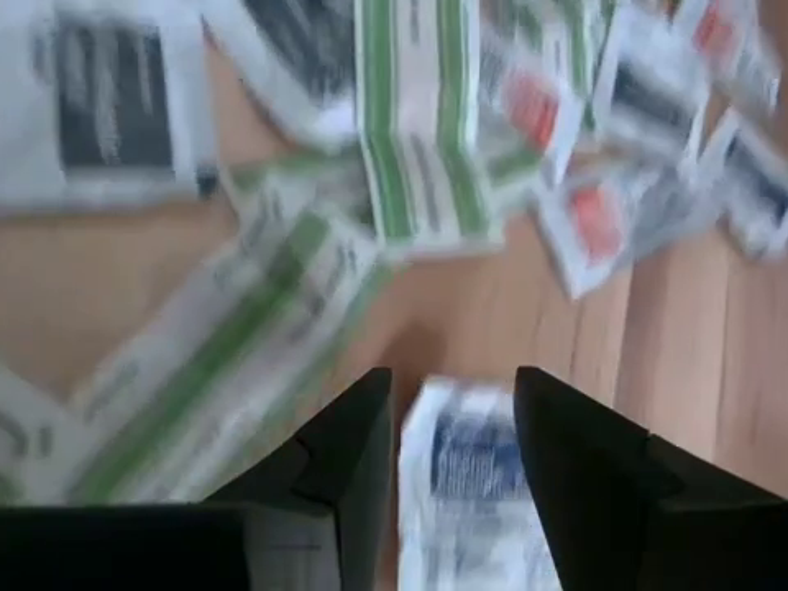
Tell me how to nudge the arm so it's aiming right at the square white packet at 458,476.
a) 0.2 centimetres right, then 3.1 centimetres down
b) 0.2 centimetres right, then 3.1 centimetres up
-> a
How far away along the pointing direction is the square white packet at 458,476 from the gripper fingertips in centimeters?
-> 1.0 centimetres
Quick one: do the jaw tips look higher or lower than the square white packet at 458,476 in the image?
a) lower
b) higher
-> b
